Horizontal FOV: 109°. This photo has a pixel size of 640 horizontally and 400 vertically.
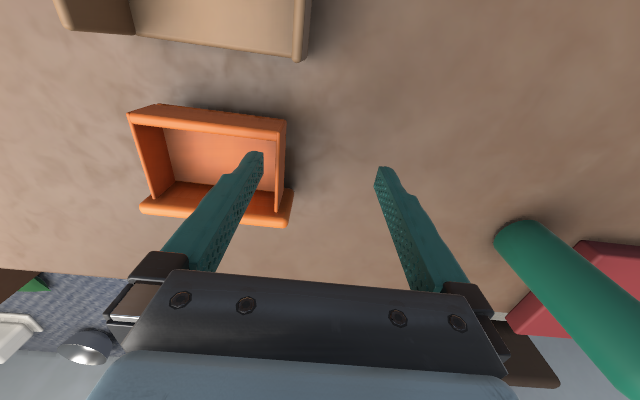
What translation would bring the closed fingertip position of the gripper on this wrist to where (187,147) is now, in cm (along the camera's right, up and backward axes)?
(-11.5, 2.4, -3.5)

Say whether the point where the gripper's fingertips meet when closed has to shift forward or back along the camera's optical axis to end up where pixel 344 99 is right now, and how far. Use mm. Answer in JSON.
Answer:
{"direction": "forward", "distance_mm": 33}

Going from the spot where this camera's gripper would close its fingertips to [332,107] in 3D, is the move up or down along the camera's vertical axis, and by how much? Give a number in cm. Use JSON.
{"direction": "up", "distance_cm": 5.9}

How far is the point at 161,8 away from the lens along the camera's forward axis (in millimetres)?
159

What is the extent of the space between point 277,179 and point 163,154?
103 millimetres

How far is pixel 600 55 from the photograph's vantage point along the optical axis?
181 millimetres

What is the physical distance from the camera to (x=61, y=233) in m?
0.288

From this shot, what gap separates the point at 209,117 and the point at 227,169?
0.054m

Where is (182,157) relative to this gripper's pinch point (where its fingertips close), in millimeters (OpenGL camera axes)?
(-123, 16, -40)

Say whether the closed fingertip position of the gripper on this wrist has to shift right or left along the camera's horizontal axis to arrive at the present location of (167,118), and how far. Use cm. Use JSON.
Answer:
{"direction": "left", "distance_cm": 10.4}

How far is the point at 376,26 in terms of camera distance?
0.567ft

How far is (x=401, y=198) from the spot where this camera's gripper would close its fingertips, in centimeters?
6.3

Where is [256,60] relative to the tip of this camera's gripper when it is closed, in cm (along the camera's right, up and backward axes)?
(-5.1, 9.0, -1.9)

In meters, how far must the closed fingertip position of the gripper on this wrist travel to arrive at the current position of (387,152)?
0.091

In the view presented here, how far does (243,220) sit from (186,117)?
0.087 metres

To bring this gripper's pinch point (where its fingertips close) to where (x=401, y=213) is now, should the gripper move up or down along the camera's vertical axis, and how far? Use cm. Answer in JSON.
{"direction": "down", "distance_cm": 2.9}

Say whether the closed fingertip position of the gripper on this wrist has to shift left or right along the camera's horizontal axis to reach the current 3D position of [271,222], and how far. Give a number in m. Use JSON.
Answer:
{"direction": "left", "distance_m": 0.041}

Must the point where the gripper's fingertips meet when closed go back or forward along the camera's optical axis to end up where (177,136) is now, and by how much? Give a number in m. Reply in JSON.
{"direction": "forward", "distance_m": 0.029}

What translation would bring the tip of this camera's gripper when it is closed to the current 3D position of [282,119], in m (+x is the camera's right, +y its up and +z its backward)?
(-0.031, 0.044, -0.023)

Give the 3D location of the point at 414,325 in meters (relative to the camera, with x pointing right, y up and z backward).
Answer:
(0.023, -0.030, -0.056)
